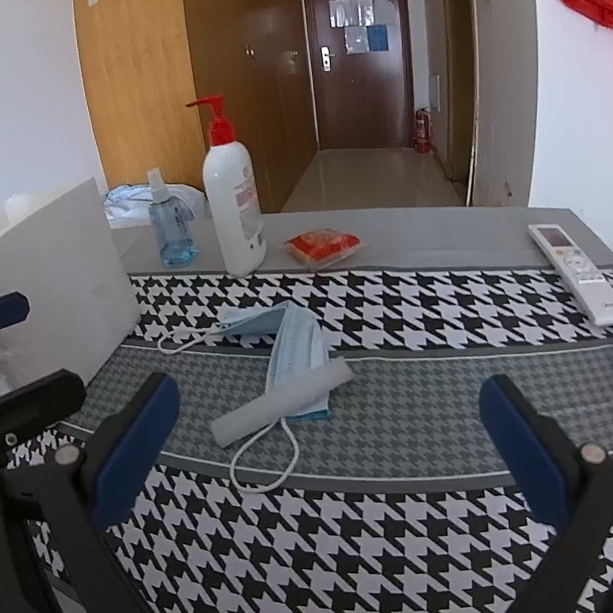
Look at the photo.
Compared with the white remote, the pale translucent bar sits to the left in the photo.
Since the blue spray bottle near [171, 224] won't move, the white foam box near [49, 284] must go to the right in the image to meet it.
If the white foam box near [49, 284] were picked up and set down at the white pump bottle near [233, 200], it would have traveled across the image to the right.
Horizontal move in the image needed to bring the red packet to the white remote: right.
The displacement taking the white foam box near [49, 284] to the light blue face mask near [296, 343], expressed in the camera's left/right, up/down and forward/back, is 20.3cm to the right, 4.5cm down and 4.3cm forward.
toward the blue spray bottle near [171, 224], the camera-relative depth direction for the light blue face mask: farther
